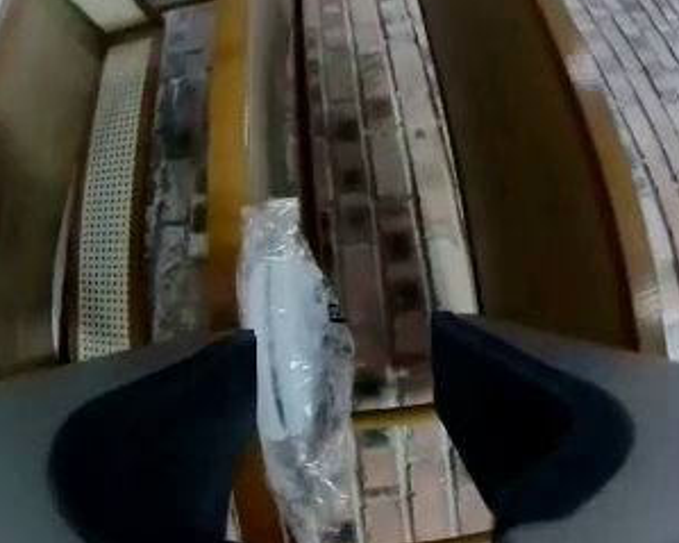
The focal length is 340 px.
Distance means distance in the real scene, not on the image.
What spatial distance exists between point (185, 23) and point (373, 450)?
0.87m

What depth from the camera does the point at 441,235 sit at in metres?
0.50

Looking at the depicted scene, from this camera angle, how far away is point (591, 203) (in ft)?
0.57

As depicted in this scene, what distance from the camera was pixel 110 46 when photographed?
1.561 ft

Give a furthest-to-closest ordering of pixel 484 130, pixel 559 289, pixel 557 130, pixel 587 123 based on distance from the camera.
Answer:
1. pixel 484 130
2. pixel 559 289
3. pixel 557 130
4. pixel 587 123

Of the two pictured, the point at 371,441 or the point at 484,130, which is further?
the point at 371,441

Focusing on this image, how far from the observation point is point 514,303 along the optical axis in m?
0.32

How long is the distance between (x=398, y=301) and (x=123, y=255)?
0.40 m

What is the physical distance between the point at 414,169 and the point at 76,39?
24.39 inches

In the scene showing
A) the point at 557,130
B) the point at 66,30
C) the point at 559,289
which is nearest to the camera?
the point at 557,130

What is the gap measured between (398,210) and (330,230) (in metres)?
0.11

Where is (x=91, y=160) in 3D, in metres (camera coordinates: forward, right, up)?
(0.477, -0.413, 0.158)

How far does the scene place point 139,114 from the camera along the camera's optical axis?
47.0cm

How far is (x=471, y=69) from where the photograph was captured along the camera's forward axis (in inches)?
12.18

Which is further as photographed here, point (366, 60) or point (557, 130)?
point (366, 60)

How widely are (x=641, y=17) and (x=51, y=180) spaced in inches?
48.51

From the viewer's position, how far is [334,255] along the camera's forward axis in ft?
1.70

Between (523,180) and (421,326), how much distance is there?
0.932 ft

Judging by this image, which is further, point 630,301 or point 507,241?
point 507,241

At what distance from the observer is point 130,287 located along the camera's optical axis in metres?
0.47

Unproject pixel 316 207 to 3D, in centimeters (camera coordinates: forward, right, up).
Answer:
(50.8, -3.4, 9.3)

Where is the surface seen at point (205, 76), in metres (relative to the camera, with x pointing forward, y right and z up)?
(0.558, -0.265, 0.360)

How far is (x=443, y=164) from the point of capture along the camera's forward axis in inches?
20.06
